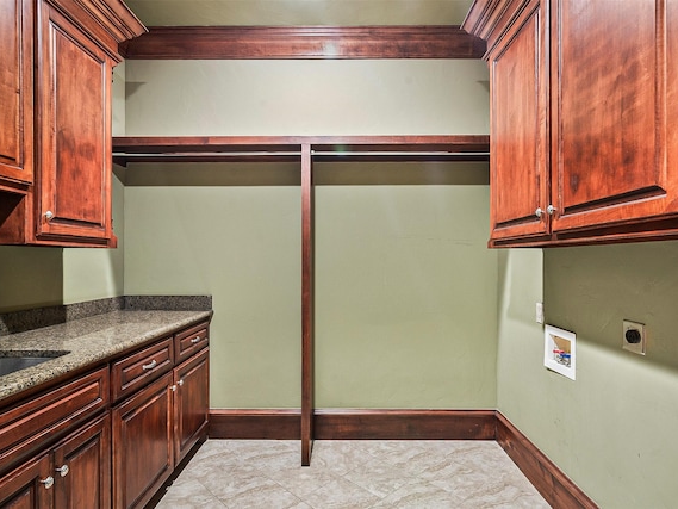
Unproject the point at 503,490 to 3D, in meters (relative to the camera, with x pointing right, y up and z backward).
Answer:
(0.94, -1.35, -2.33)

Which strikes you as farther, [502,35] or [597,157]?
[502,35]

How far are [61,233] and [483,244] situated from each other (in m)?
2.58

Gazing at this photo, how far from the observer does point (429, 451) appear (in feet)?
9.18

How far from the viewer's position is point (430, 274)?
3.05 m

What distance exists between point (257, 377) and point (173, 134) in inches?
75.1

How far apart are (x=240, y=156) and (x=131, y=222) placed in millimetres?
949

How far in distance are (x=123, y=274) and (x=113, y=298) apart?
0.22 m

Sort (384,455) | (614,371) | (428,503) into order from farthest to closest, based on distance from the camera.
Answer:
(384,455)
(428,503)
(614,371)

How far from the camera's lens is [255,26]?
2.98 m

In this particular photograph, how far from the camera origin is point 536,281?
2.40m

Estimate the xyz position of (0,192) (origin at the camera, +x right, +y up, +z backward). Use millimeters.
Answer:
(-1322, 242, -1643)

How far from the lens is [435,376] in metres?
3.03

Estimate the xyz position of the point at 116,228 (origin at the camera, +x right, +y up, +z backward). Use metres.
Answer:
(-1.60, 0.19, -3.01)

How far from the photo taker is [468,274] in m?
3.04

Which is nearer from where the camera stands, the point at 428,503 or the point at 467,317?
the point at 428,503

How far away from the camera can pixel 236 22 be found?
293cm

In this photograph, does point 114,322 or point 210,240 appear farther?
point 210,240

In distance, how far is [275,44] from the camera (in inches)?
119

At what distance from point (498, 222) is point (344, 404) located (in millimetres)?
1795

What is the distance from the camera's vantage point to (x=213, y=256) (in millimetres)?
3085

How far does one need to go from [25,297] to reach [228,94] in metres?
1.85

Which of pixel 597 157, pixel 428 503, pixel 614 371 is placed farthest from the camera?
pixel 428 503
